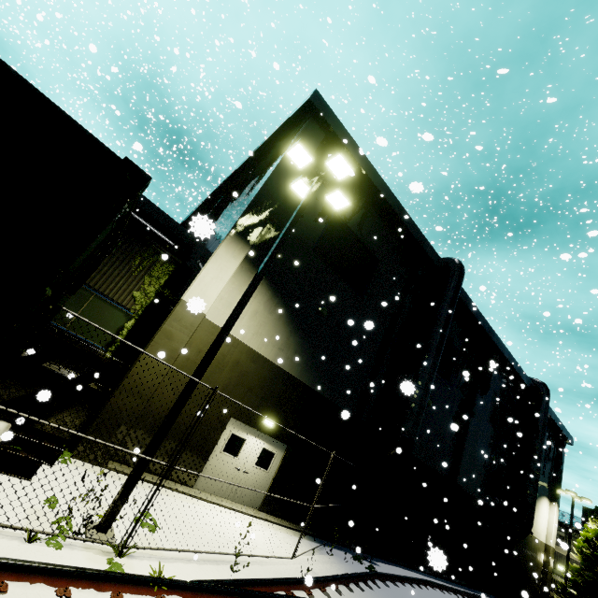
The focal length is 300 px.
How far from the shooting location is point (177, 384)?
995cm

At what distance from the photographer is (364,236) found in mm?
15812

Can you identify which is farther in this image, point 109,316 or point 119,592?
point 109,316

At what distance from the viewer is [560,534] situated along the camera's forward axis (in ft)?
99.4

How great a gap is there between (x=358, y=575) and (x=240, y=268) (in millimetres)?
10678

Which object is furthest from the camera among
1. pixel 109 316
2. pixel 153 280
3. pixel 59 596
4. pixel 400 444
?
pixel 400 444

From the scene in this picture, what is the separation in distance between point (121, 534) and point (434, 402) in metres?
17.7

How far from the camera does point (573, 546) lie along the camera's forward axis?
29297mm

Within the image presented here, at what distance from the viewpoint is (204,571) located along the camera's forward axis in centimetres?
582

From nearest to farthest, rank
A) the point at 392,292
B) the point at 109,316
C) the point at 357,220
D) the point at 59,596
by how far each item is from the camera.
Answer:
the point at 59,596 → the point at 109,316 → the point at 357,220 → the point at 392,292

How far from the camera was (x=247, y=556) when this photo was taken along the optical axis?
25.1 feet

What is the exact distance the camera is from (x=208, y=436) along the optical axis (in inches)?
412

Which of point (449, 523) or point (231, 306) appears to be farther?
point (449, 523)

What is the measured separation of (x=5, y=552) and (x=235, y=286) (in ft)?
27.9

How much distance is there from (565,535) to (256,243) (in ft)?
140

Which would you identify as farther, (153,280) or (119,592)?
(153,280)

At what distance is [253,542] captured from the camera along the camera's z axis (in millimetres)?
8680

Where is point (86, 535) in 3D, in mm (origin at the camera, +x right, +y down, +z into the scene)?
(-3707, 4131, 5215)

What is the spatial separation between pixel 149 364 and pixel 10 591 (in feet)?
19.5

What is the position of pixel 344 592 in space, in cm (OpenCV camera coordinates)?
(120, 777, 791)

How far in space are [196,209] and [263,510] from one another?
73.4 feet

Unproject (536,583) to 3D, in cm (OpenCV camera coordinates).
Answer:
(2108, 2522, 2650)

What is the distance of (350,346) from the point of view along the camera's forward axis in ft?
48.4
